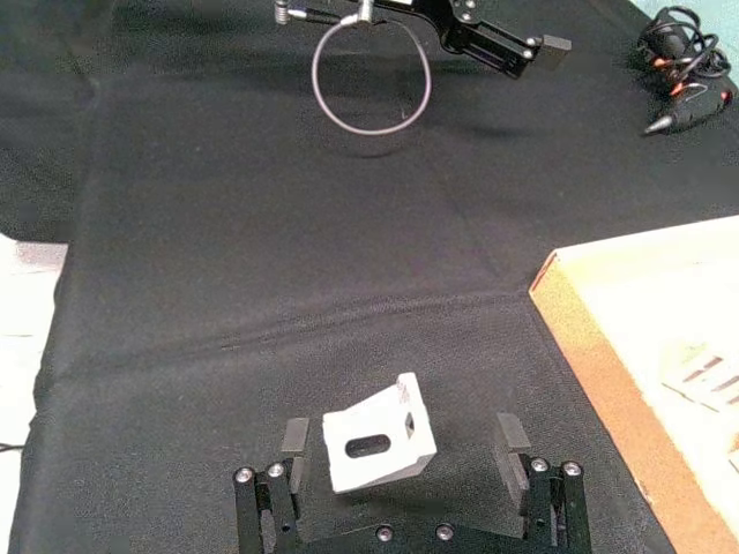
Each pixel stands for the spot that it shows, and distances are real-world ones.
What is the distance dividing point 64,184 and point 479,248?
2.925ft

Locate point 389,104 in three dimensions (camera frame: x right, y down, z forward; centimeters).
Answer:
(1.8, -14.6, 38.1)

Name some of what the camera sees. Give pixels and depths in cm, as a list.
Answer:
- box [676,305]: 28.1 cm

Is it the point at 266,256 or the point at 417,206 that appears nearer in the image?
the point at 266,256

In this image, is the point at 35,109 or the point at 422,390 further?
the point at 35,109

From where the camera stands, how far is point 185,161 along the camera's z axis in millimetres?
319

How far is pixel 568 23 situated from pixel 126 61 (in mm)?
459

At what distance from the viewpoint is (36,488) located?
0.195m

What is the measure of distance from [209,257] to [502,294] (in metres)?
0.179

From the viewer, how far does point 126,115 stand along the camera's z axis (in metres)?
0.343

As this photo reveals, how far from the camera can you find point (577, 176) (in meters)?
0.350

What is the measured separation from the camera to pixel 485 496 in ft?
0.682

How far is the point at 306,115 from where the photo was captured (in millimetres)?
361

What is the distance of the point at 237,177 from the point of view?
0.315 metres

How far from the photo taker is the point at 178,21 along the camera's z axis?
427 mm

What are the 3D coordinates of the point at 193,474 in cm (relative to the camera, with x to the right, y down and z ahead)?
(-7.8, 8.8, 20.2)

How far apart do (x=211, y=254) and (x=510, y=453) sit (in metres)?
0.204

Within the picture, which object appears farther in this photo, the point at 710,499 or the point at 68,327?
the point at 68,327
